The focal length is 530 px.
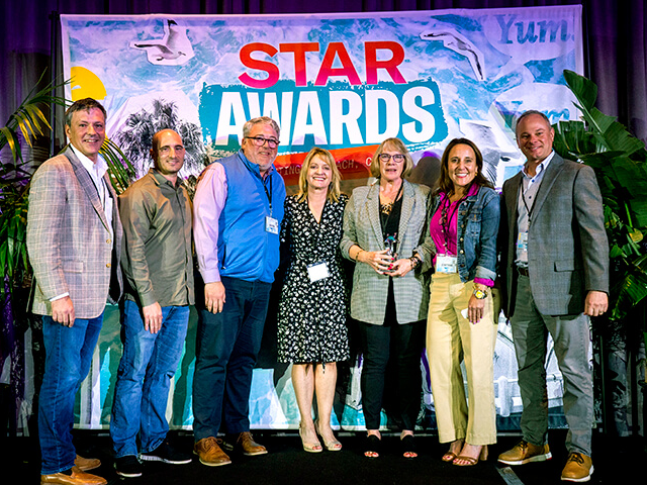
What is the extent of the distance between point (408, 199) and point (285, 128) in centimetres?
111

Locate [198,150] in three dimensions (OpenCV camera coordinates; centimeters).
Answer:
(-89, -66, 380)

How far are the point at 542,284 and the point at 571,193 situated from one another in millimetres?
508

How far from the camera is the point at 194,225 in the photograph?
3.09m

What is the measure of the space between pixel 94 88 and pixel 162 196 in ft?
4.45

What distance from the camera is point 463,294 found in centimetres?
299

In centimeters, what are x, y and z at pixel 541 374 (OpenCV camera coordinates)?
(123, 74, 304)

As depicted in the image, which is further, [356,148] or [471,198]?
[356,148]

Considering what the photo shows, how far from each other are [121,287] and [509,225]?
2181mm

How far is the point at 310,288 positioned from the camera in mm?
3230

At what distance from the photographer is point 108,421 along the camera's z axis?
145 inches

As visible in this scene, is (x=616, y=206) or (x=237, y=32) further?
(x=237, y=32)

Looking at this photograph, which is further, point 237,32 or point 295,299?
point 237,32

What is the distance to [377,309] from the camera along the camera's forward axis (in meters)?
3.19

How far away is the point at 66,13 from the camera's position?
3930 millimetres

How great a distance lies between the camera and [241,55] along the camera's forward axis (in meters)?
3.84

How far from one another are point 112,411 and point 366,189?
6.42 ft

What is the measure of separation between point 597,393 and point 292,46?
3227 mm

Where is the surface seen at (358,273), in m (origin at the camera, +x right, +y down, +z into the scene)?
(0.21, 0.19, 3.29)

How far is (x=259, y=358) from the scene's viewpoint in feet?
12.3

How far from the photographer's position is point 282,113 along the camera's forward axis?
383 cm
